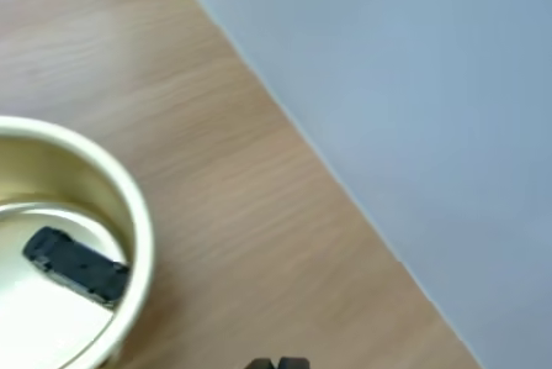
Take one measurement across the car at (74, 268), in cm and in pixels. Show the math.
Real size ≈ 2.8 cm
Edges: (65, 287), (86, 245)
Apparent size = √((86 − 65)² + (287 − 245)²) = 47 px
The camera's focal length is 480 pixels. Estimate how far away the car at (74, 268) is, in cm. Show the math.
Depth = focal length × real size ÷ apparent size = 480 × 2.8 ÷ 47 = 28.6 cm
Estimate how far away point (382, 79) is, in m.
0.27
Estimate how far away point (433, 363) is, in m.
0.34
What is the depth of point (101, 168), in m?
0.28
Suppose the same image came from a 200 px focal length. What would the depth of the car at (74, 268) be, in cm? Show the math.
Depth = focal length × real size ÷ apparent size = 200 × 2.8 ÷ 47 = 11.9 cm
